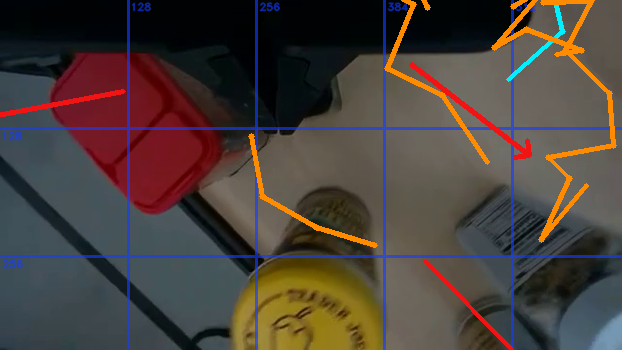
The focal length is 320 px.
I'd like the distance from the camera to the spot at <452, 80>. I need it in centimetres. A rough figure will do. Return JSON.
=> {"result_cm": 17}
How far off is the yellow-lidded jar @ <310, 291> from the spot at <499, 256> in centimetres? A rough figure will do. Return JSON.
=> {"result_cm": 9}
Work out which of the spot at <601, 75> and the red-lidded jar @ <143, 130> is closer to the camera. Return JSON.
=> {"result": "red-lidded jar @ <143, 130>"}
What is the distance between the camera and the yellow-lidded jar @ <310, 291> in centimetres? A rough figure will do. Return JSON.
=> {"result_cm": 9}
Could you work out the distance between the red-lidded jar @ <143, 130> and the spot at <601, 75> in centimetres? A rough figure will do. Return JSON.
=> {"result_cm": 22}
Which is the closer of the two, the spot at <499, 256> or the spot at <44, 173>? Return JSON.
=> {"result": "spot at <499, 256>"}
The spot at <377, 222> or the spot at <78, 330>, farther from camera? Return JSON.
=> {"result": "spot at <78, 330>"}
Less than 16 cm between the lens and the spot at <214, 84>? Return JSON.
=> {"result": true}
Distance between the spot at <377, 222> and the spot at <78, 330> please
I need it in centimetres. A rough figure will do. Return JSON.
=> {"result_cm": 123}
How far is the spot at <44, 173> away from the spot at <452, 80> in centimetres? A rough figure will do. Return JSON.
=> {"result_cm": 113}
